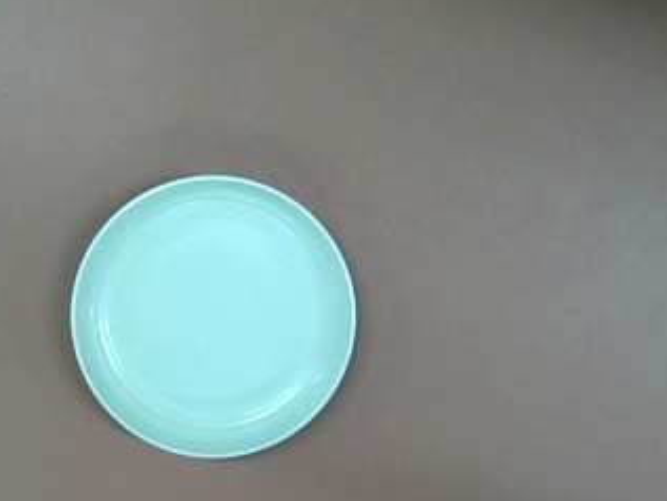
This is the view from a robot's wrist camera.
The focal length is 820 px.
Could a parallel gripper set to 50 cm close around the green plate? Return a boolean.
true
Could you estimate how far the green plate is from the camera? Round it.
about 59 cm
